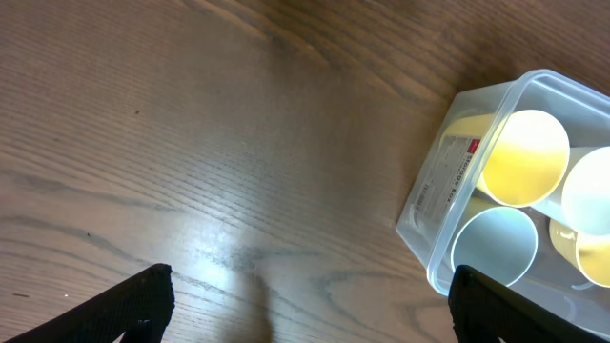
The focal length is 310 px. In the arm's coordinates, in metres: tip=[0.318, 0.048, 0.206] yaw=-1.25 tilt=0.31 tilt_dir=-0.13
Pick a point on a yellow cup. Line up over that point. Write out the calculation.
Yellow cup: at (583, 249)
Spot straight below the gripper: (275, 168)
Error right in the picture ≈ 0.310 m
Error up in the picture ≈ -0.078 m
Picture right, in the arm's axes = (cos(yaw), sin(yaw)) = (cos(-1.25), sin(-1.25)) = (0.315, -0.949)
Picture up, in the arm's axes = (-sin(yaw), cos(yaw)) = (0.949, 0.315)
Move = error right * picture right + error up * picture up = 0.310 * (0.315, -0.949) + (-0.078) * (0.949, 0.315) = (0.024, -0.319) m
New position = tip + move = (0.318, 0.048) + (0.024, -0.319) = (0.342, -0.271) m
Length of the move = sqrt(0.024^2 + (-0.319)^2) = 0.320 m
Lined up before moving (within 0.02 m)? 0.320 >= 0.02, so no
